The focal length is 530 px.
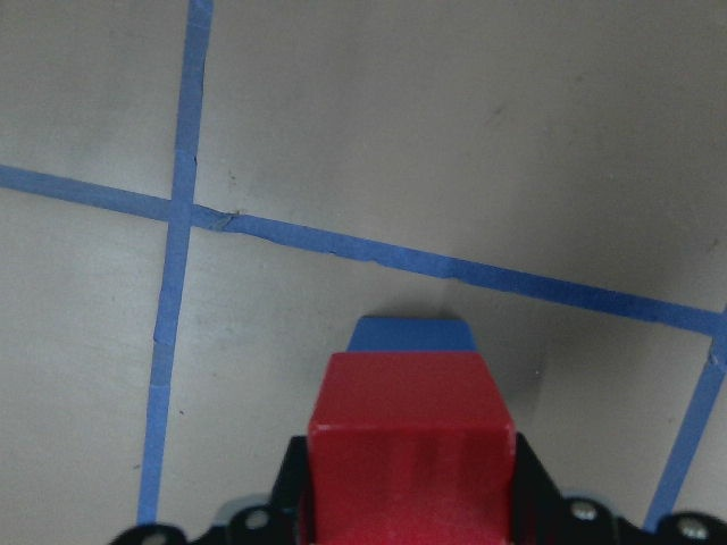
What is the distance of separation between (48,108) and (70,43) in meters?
0.029

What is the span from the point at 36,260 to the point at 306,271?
0.126m

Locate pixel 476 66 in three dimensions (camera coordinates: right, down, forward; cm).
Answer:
(4.2, -7.9, 20.5)

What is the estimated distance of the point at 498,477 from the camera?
128 millimetres

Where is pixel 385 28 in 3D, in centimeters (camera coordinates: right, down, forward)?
(0.6, -9.4, 20.5)

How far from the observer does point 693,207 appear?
0.686 ft

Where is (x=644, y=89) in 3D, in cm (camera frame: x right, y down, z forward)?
(10.5, -6.9, 20.1)

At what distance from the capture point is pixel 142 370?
9.78 inches

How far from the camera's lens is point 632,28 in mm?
197

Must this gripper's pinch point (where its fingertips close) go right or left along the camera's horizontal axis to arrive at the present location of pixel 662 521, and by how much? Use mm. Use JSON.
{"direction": "right", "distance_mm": 48}

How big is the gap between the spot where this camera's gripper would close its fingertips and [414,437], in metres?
0.038

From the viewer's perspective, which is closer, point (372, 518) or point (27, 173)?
point (372, 518)

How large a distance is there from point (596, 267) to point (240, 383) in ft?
0.545

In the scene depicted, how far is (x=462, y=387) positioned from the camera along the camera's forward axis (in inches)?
5.74

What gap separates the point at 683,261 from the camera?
0.214 metres

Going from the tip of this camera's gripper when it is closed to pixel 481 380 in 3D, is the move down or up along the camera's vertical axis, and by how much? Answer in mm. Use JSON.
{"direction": "up", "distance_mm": 28}

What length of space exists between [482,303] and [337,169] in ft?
0.275

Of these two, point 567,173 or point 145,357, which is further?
point 145,357

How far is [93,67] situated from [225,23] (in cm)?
6.0

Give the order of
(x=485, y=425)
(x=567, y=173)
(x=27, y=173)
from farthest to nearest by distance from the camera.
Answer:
(x=27, y=173)
(x=567, y=173)
(x=485, y=425)

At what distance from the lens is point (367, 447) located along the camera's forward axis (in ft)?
0.419

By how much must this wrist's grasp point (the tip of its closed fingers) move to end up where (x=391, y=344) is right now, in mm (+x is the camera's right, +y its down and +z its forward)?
(-3, -31, 42)

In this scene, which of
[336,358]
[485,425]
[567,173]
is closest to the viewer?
[485,425]

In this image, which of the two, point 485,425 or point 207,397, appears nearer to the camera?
point 485,425

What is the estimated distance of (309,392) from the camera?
243 millimetres

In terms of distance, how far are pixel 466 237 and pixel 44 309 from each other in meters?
0.198

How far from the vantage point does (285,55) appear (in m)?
0.211
